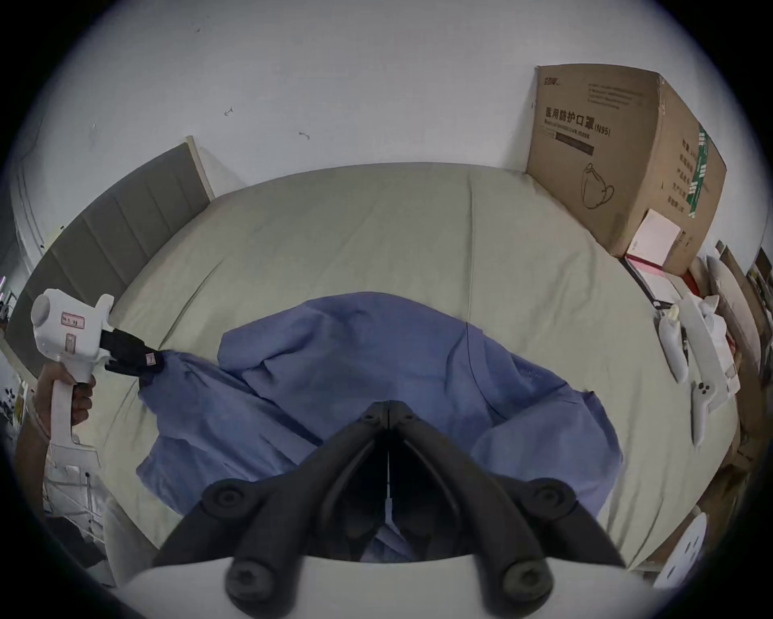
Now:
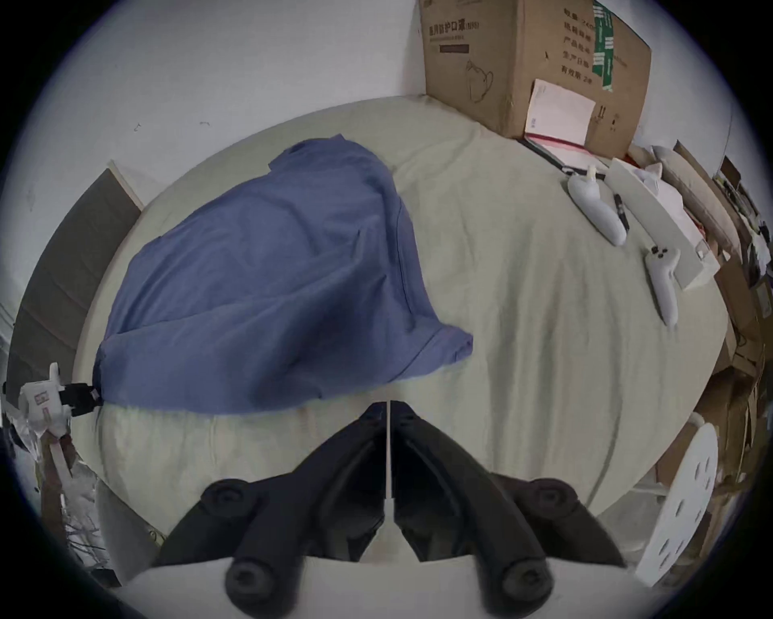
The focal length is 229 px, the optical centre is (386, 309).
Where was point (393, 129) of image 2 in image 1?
[525, 224]
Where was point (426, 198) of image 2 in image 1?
[582, 335]
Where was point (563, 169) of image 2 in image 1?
[654, 303]
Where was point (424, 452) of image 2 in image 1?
on the gripper
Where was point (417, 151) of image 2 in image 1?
[560, 267]
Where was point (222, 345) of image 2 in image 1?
hidden
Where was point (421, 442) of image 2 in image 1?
on the gripper
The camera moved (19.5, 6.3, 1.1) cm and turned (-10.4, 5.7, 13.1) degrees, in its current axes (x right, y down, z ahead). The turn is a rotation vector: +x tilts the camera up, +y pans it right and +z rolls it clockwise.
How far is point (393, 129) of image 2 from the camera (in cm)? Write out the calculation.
Same point in image 1: (525, 224)
Lens distortion: too large to triangulate
Depth ≈ 39.6 cm
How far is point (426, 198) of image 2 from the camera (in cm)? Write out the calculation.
Same point in image 1: (582, 335)
Lens distortion: too large to triangulate
Depth ≈ 25.1 cm
